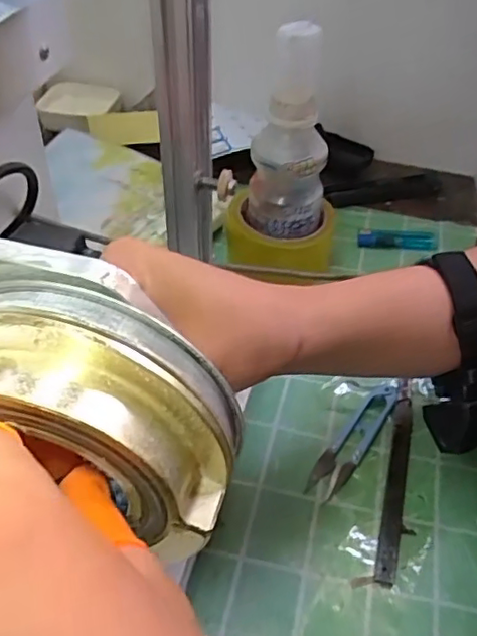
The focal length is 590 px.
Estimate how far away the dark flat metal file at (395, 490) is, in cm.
38.9
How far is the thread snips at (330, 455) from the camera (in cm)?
41.0
